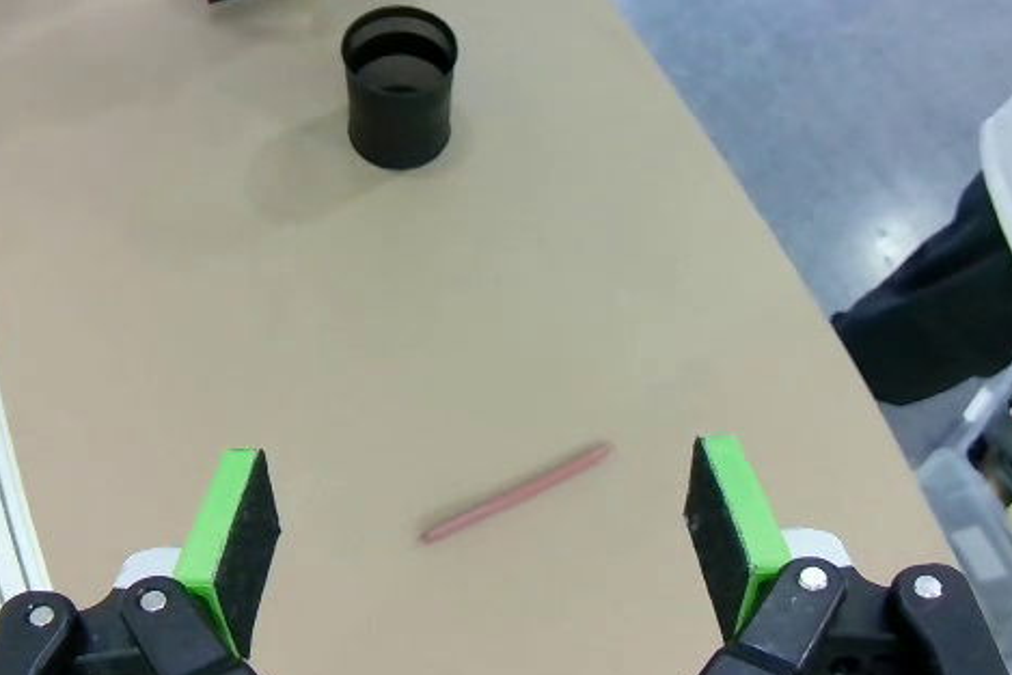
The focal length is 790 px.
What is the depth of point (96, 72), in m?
0.628
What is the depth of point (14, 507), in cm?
58.1
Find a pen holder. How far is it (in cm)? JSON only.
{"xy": [398, 48], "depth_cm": 56.9}
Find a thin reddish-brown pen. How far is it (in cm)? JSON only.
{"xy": [585, 458], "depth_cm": 51.1}
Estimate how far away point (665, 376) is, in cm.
54.7
